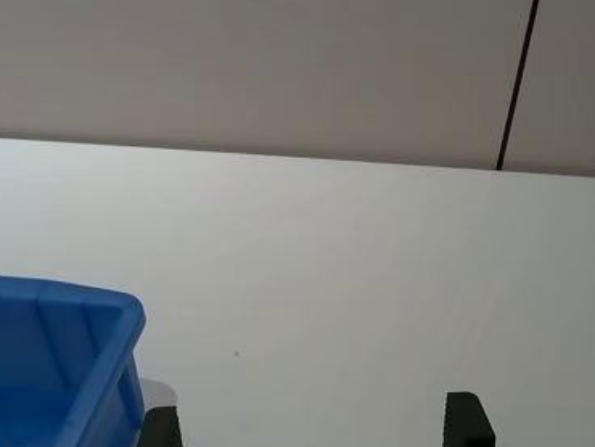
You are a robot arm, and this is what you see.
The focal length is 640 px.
Query: Give me the depth of the spot at (272, 110).
Result: 20.0 in
Query: Next, the distance between the spot at (110, 293) and the spot at (483, 73).
Result: 12.4 in
Query: camera to the spot at (110, 293) distance pls
Result: 11.5 in
Query: How far off is the spot at (402, 187) from whoever took this picture?
Result: 19.1 in
Query: Which is nearest the camera out of the spot at (147, 442) and the spot at (233, 431)?
Result: the spot at (147, 442)
Query: Need depth of the spot at (483, 73) from the camera.
Result: 18.3 in
Query: Estimate how far from the lens the spot at (496, 405) is.
Result: 13.0 in
